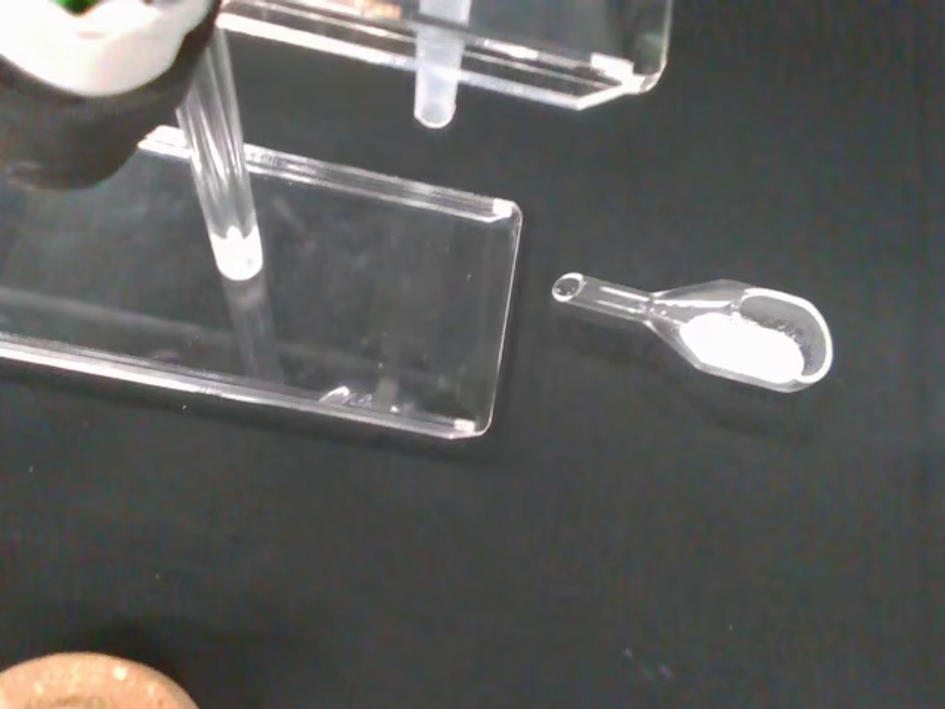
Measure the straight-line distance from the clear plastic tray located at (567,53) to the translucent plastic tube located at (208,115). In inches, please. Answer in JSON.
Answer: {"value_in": 4.6}
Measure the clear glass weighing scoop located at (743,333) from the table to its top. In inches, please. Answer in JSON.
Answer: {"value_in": 0.8}
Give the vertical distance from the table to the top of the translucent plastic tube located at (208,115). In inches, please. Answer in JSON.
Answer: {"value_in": 4.7}
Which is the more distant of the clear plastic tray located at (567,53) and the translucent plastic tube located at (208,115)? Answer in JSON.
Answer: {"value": "translucent plastic tube"}
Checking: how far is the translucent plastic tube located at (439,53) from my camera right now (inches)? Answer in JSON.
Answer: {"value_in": 6.4}
